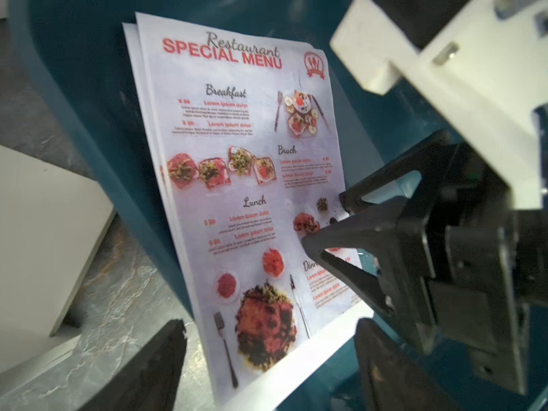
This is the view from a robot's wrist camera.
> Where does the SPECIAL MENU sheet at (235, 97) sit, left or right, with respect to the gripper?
left
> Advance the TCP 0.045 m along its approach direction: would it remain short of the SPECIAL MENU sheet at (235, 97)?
yes
